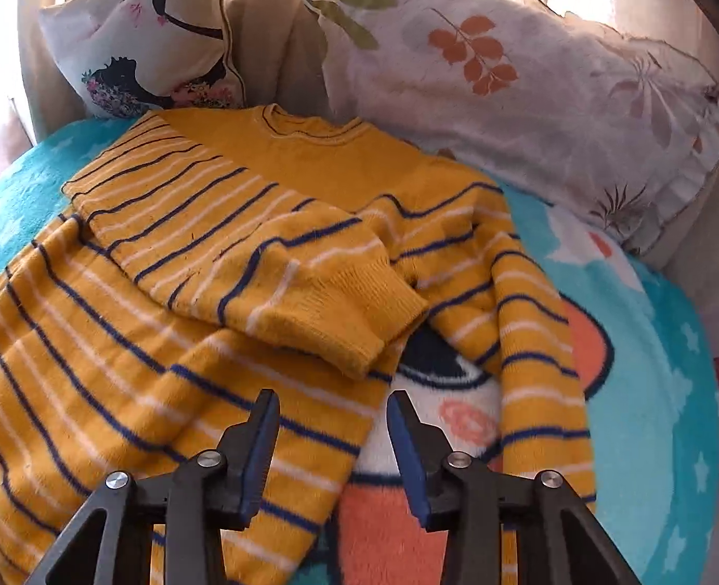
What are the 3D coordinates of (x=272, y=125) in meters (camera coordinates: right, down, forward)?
(-0.092, -0.185, 0.308)

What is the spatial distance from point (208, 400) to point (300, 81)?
0.388 meters

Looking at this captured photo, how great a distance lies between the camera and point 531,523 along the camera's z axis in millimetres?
56

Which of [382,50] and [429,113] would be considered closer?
[382,50]

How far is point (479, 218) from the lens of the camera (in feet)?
0.706

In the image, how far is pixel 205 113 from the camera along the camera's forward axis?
310 millimetres

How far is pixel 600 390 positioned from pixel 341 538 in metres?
0.194

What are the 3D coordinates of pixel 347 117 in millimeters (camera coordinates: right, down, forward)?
(-10, -199, 325)

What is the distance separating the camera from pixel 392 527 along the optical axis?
0.119 m

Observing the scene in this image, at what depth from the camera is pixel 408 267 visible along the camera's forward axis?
0.590 feet

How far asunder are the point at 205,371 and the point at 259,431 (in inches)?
2.63

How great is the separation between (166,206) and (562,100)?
1.117 ft

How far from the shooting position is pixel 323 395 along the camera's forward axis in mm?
150

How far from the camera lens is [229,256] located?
16.2cm

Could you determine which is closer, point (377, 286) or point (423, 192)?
point (377, 286)

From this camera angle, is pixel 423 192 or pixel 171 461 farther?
pixel 423 192

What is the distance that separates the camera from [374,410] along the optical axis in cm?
15.2

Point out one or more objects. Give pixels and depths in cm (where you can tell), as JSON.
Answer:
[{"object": "blanket", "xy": [649, 371]}, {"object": "leaf-print pillow", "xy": [519, 90], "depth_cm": 21.0}, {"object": "sweater", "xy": [130, 321], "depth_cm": 15.4}]
